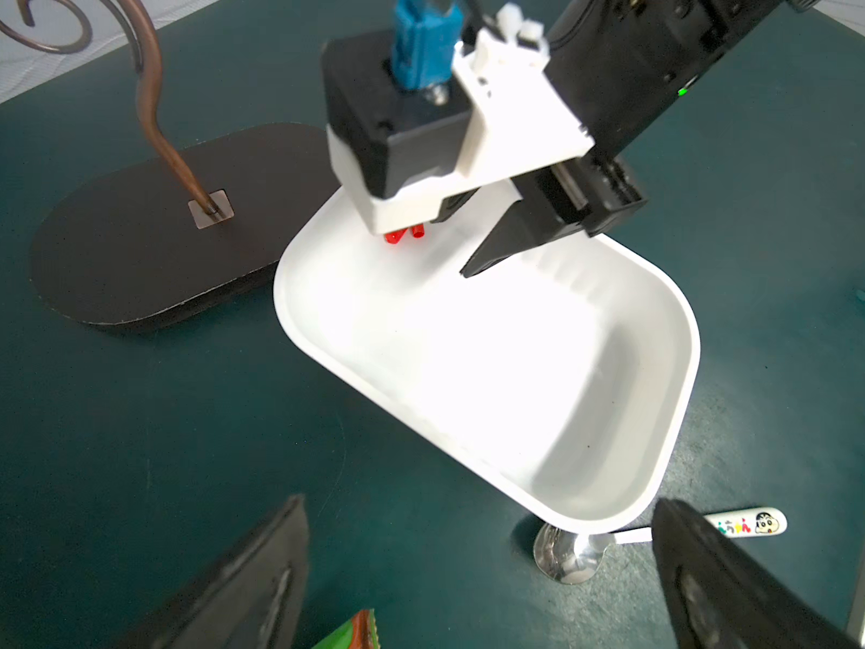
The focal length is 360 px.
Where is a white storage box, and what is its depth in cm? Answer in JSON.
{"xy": [532, 363], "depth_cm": 27.1}
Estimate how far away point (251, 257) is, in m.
0.254
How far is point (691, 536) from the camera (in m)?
0.079
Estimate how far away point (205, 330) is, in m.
0.251
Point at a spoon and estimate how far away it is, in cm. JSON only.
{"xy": [568, 555], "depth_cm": 21.1}
